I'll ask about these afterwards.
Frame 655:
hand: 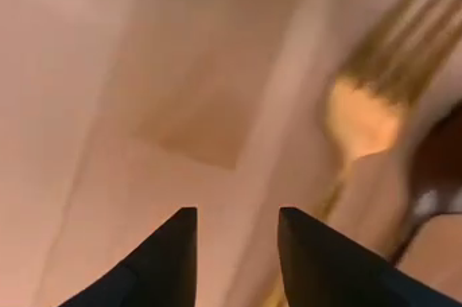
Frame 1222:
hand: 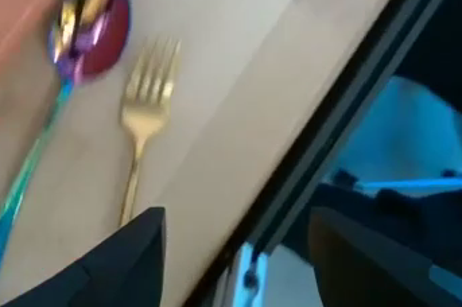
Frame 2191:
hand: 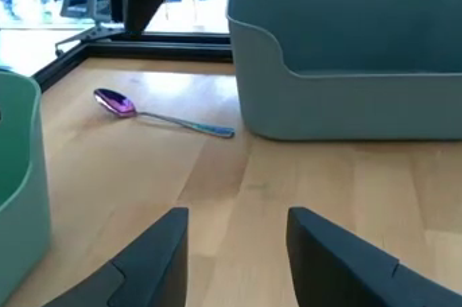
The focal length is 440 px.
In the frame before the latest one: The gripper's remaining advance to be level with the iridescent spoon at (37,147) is 10.7 centimetres.
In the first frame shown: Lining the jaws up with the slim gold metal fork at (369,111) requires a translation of 4.5 centimetres right and 1.9 centimetres up.
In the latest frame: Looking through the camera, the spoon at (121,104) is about 50.3 centimetres away.
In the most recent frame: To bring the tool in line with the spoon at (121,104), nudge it left.
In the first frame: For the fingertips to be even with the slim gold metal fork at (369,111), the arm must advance 3.8 centimetres.
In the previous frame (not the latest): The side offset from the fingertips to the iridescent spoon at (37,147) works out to 9.0 centimetres left.
